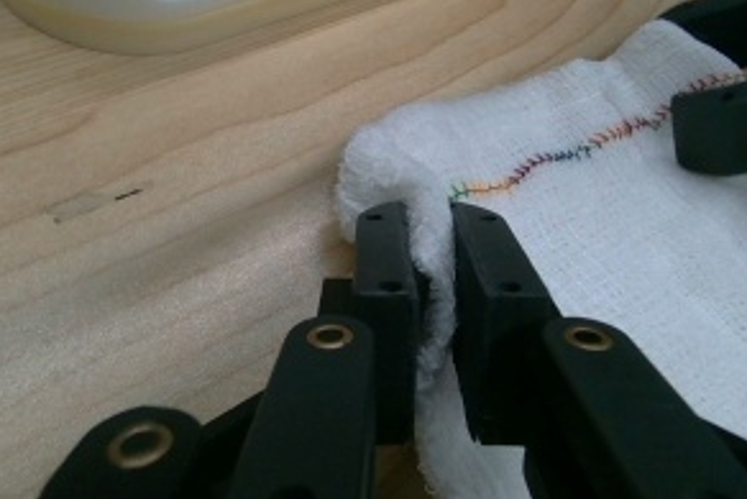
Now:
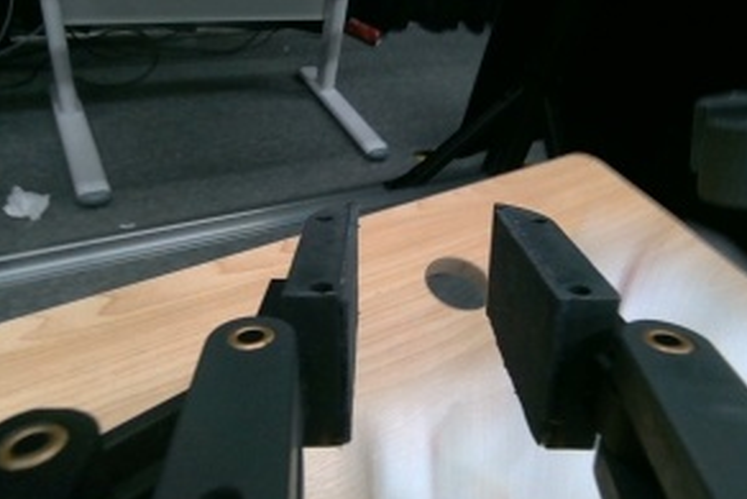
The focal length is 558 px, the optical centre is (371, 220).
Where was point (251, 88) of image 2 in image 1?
out of view
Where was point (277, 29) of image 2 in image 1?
out of view
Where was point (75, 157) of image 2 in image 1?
out of view
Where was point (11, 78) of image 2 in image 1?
out of view
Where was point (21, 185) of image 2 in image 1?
out of view
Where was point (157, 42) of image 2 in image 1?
out of view
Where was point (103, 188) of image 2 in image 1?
out of view
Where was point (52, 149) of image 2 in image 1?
out of view
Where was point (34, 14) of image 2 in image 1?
out of view
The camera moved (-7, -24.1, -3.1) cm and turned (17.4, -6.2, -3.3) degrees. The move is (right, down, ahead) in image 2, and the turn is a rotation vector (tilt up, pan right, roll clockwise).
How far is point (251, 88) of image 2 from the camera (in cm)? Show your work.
Match in image 1: out of view, so can't triangulate
Estimated depth: about 176.5 cm
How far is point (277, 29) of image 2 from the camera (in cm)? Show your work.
Match in image 1: out of view, so can't triangulate
Estimated depth: about 210.1 cm
